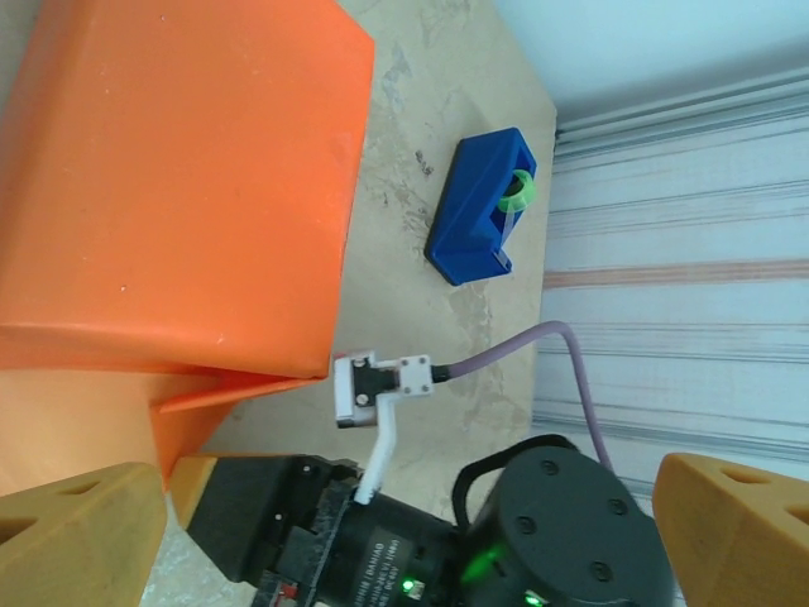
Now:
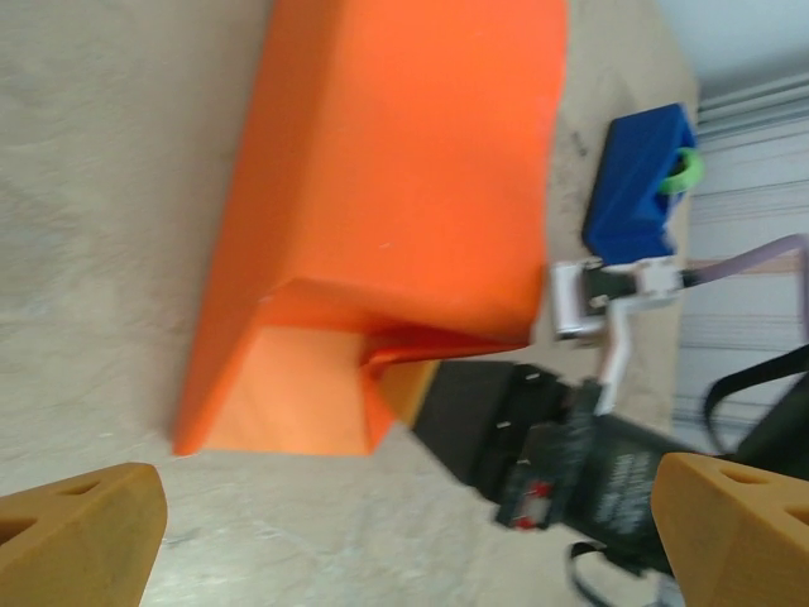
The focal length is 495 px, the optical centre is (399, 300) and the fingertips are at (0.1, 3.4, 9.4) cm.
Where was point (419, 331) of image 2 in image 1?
[205, 370]
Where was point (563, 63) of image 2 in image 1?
[371, 99]
